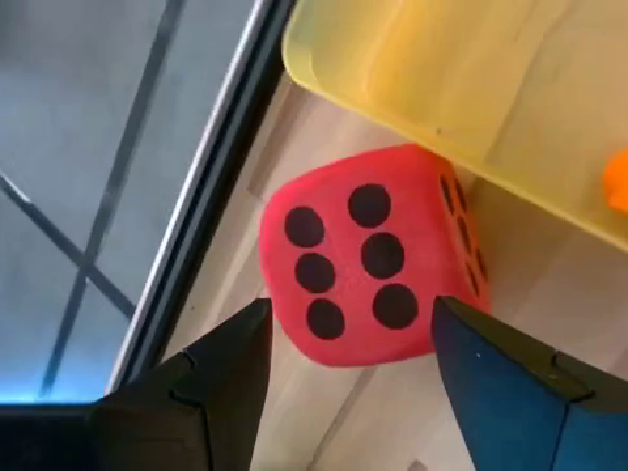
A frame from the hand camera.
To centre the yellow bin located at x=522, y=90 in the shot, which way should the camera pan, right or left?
Right

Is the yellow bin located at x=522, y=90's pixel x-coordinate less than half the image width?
No

